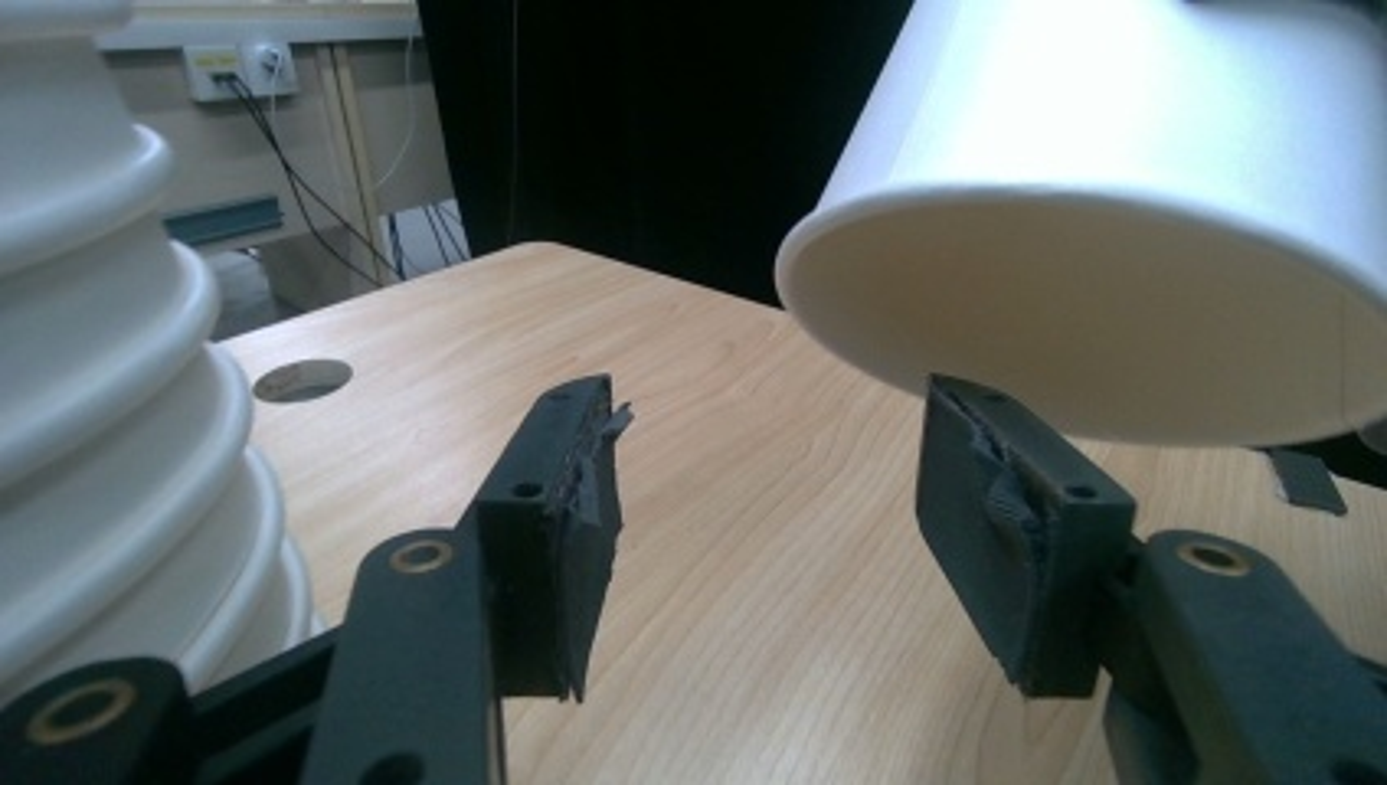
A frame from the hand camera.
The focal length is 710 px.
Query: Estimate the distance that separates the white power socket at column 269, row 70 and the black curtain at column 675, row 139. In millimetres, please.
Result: 744 mm
